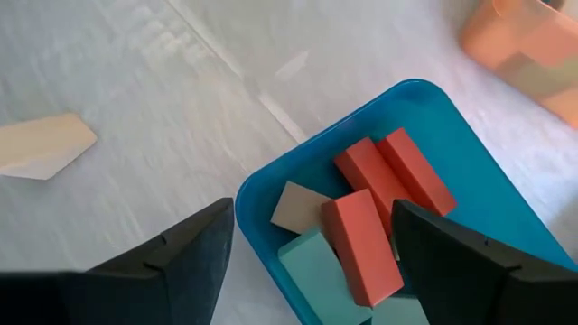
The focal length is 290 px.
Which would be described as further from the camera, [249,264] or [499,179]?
[249,264]

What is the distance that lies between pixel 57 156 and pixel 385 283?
0.217 meters

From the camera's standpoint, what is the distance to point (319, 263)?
17.1 centimetres

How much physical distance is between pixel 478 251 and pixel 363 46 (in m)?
0.202

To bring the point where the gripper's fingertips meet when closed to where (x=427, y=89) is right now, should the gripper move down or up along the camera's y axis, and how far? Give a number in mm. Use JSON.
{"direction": "up", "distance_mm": 58}

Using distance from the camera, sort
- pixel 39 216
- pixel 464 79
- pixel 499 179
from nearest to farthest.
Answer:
1. pixel 499 179
2. pixel 39 216
3. pixel 464 79

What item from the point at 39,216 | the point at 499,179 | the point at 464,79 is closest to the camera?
the point at 499,179

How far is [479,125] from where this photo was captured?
0.228 meters

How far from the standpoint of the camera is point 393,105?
17.2 centimetres

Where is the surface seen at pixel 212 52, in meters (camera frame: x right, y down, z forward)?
(-0.058, -0.084, 0.224)

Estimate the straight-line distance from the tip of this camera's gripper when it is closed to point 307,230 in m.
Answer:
0.078

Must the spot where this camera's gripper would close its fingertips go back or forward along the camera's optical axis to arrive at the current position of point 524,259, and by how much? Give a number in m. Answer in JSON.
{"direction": "back", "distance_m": 0.047}

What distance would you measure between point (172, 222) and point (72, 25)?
6.66 inches

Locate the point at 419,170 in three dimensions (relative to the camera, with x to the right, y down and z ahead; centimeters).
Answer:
(8.0, 0.5, 17.7)

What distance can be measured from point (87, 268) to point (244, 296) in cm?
10.5

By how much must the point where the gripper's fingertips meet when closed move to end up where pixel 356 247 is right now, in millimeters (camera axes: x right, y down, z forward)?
(27, 29, 52)

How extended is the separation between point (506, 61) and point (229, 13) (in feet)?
0.705

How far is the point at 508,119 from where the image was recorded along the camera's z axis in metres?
0.230

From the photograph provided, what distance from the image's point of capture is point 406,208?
0.099 metres

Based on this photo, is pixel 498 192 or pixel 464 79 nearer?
pixel 498 192

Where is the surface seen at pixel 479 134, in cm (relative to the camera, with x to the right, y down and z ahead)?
(14.9, -2.1, 22.6)

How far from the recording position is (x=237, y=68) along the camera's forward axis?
22.3 cm

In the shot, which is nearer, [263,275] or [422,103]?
[422,103]

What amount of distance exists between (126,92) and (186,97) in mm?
44

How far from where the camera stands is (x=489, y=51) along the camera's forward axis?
220mm

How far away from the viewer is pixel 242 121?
0.216 meters

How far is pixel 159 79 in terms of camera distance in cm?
21.8
